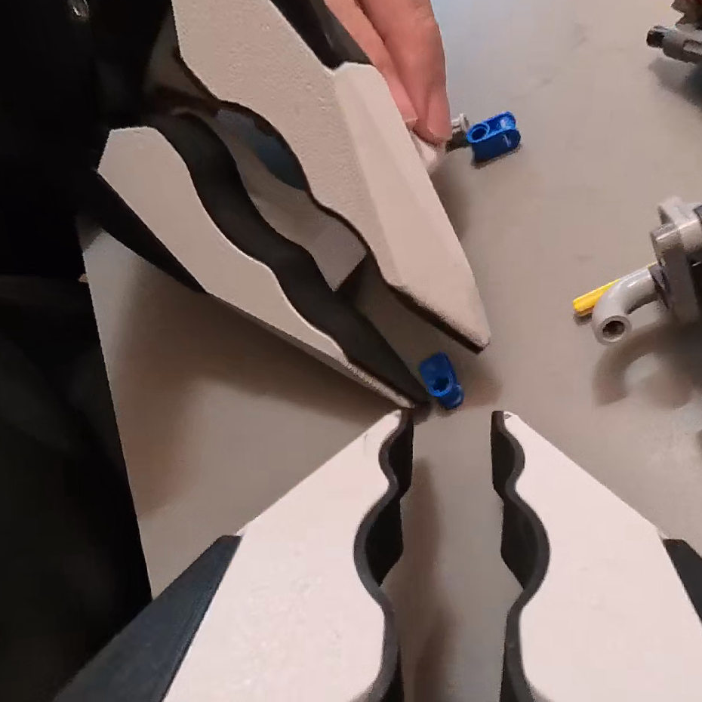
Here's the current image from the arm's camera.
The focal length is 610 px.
- How far is the spot at pixel (117, 92) from where the picture was taken? Tell me briefly.
- I'd estimate 17.5 centimeters.
- In this photo, does the spot at pixel (257, 355) lie less than 10 centimeters from the point the shot was taken from?
- No
- What's the range from the camera to the spot at pixel (269, 266)? Tell me briefly.
- The spot at pixel (269, 266) sits about 16.5 centimeters away.
- From where this photo was taken, how far away is the spot at pixel (215, 330)? Tell me briefly.
- Estimated at 23.3 centimeters.
- What's the depth to the spot at pixel (331, 41)? Tell me briefly.
- Roughly 14.0 centimeters from the viewpoint.
- Given the spot at pixel (466, 572) and the spot at pixel (43, 150), return the one closer to the camera. Tell me briefly.
- That would be the spot at pixel (466, 572).
